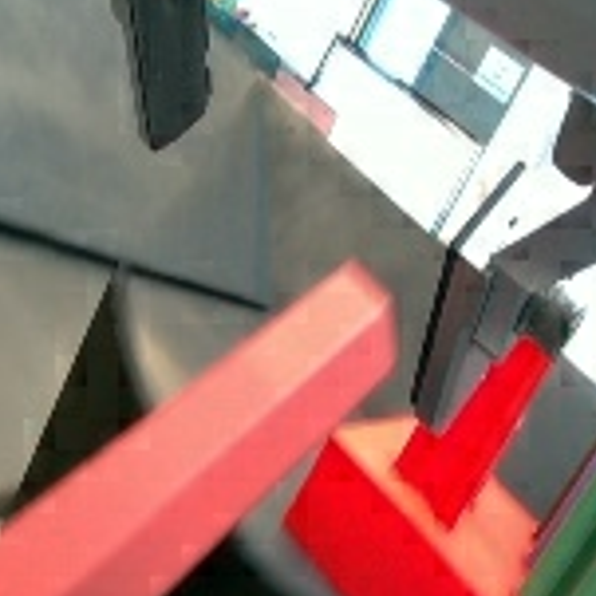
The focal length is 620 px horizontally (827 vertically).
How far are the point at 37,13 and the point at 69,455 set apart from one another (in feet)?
0.965

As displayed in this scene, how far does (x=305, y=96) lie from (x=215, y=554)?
253.3 centimetres

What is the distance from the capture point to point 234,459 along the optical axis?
0.151m

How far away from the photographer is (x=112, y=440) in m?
0.190

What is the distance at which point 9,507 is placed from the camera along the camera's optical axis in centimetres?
19.6

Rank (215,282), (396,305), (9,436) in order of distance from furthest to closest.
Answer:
(396,305)
(215,282)
(9,436)

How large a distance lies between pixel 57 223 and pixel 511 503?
369 mm

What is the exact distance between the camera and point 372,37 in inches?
194.39

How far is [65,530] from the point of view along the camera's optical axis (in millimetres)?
128

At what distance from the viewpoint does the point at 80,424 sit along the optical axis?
0.196 metres

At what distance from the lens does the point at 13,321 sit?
0.979 ft

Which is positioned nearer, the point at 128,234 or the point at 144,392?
the point at 144,392

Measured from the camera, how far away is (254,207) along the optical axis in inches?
25.49

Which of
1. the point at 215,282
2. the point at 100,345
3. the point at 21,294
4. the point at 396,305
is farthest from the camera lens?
the point at 396,305

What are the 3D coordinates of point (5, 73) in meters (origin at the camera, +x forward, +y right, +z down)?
(0.375, -0.180, -0.104)

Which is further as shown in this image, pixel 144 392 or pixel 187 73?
pixel 144 392

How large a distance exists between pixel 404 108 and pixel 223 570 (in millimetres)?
2443

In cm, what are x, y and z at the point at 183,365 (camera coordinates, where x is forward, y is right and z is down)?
(40.0, -7.5, 3.3)

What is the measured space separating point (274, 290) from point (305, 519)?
13.50 inches

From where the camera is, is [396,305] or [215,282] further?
[396,305]

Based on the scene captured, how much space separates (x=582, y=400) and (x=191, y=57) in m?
0.477

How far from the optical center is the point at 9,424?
23.9 cm

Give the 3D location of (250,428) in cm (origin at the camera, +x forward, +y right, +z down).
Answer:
(15.4, -1.2, 2.5)
